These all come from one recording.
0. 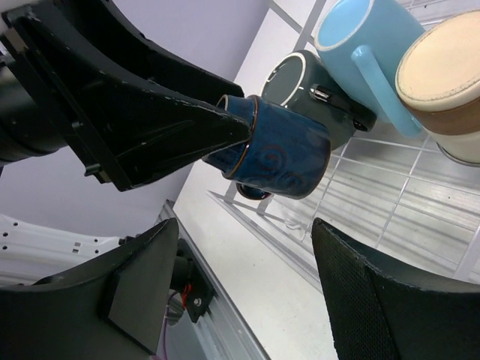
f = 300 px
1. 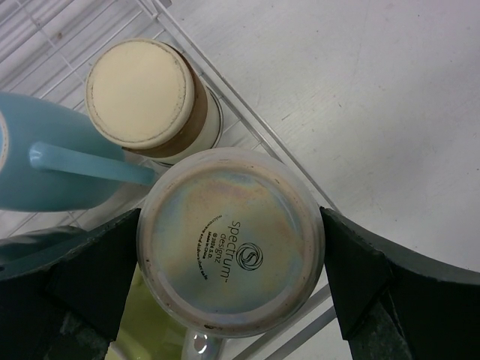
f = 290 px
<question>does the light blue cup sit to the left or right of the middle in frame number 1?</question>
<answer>Left.</answer>
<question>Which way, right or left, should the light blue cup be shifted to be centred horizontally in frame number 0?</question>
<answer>Left.</answer>
